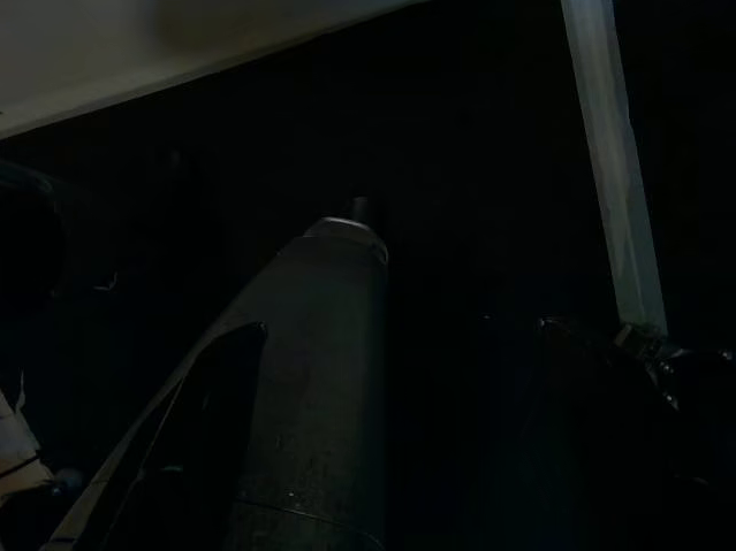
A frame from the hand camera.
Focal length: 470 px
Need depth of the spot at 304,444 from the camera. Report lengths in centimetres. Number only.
10.1
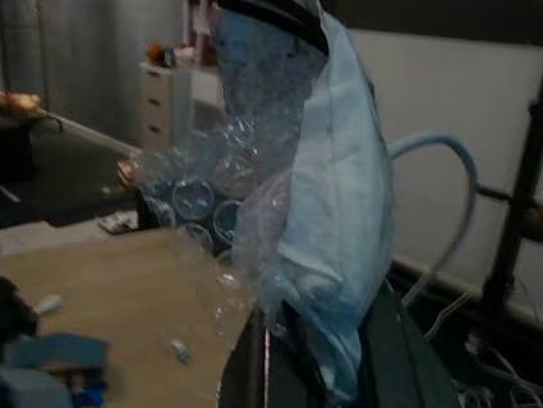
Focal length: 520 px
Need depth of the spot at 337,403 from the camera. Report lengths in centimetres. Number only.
7.3
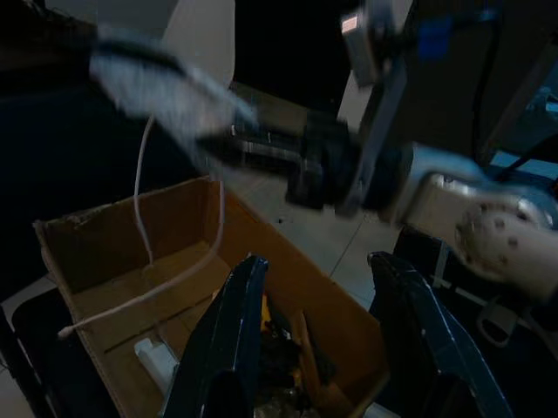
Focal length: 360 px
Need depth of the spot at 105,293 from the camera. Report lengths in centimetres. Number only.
63.9
